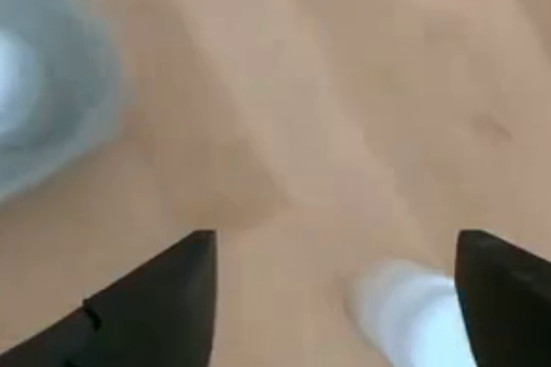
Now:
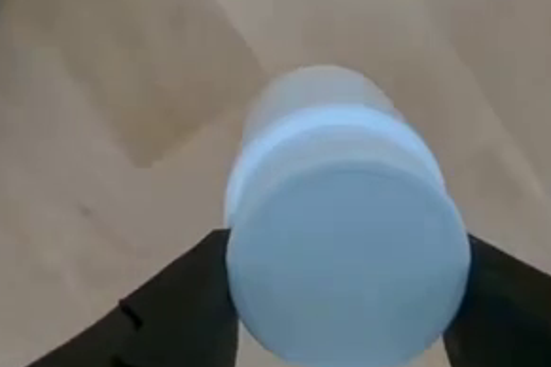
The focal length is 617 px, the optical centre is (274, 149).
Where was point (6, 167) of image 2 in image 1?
[75, 256]
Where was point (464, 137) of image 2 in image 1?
[393, 244]
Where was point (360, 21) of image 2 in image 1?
[332, 168]
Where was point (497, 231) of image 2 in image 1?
hidden
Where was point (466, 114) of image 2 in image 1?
[394, 229]
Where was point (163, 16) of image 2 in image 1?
[205, 156]
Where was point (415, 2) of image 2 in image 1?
[365, 159]
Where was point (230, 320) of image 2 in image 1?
on the gripper
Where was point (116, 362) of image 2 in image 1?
on the gripper
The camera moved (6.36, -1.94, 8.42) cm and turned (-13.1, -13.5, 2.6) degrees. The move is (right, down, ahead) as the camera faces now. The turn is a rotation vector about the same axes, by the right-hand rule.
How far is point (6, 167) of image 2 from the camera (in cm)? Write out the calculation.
In image 1: (75, 256)
Lens distortion: small
Without the rotation = (75, 256) rotated by (13.1, 13.5, -2.6) degrees = (231, 117)
Shift in x = 231 − 6 = 225 px
Pixels from centre = 231 − 274 = -43 px
Depth = (focal length × move right − pixels from centre × move ahead) / shift = (617 × 6.36 − (-43) × 8.42) / 225 = (3924.12 − (-362.06)) / 225 = 4286.18 / 225 = 19.0 cm
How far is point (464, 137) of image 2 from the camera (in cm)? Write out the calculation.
In image 1: (393, 244)
Lens distortion: small
Without the rotation = (393, 244) rotated by (13.1, 13.5, -2.6) degrees = (554, 94)
Shift in x = 554 − 464 = 90 px
Pixels from centre = 554 − 274 = 280 px
Depth = (focal length × move right − pixels from centre × move ahead) / shift = (617 × 6.36 − 280 × 8.42) / 90 = (3924.12 − 2357.6) / 90 = 1566.52 / 90 = 17.4 cm
